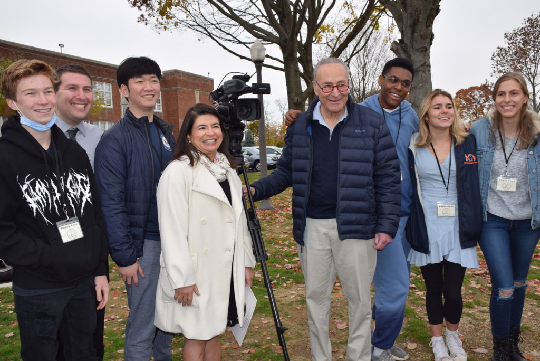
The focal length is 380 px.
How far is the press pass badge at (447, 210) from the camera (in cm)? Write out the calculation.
Opposite edges: (437, 209), (455, 209)
True size ~ 14.5 cm
Size in the image = 455 - 437 = 18 px
Depth = focal length * true size / size in the image = 380 * 14.5 / 18 = 306.1 cm
